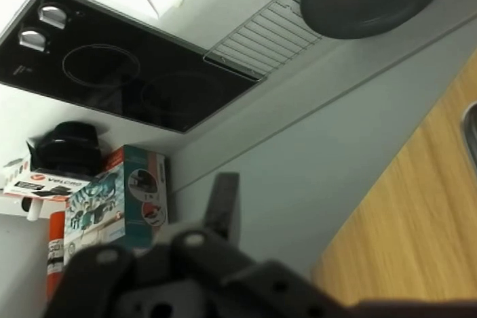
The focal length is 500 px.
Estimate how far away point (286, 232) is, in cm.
107.9
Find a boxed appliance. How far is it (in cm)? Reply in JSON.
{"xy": [117, 209], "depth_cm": 122.1}
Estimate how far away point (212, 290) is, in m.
0.100
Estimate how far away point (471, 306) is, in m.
0.096
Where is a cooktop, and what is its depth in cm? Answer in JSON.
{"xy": [78, 54], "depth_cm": 93.5}
